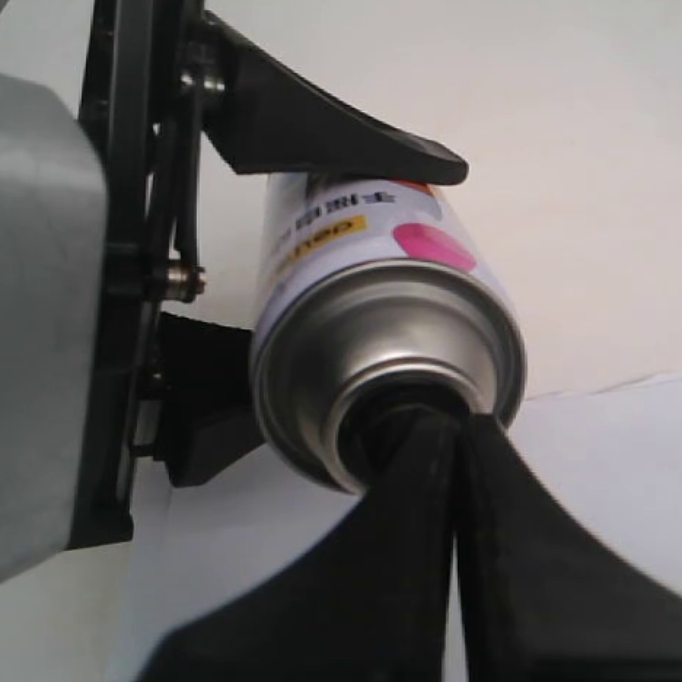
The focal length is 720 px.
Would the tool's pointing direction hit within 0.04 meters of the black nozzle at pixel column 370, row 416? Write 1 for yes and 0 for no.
1
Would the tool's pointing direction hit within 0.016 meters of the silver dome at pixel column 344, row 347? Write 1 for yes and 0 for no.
0
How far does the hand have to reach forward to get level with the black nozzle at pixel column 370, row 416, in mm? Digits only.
15
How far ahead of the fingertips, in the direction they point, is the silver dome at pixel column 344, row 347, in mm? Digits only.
24
